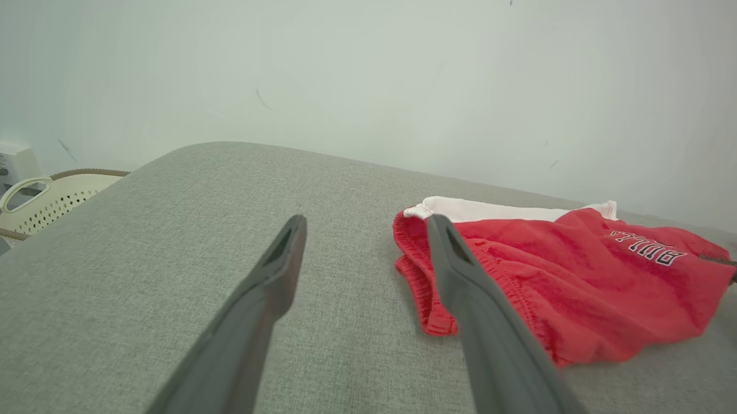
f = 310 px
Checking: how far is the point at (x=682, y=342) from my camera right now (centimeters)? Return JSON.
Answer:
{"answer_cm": 21.6}
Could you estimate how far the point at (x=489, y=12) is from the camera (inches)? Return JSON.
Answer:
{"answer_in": 17.4}
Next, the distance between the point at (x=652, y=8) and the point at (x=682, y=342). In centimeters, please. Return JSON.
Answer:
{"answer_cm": 48.5}
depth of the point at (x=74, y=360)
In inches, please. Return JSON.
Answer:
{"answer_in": 6.0}
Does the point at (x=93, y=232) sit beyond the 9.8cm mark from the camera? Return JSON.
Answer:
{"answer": true}
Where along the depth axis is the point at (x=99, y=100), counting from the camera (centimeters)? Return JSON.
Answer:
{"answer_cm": 55.1}
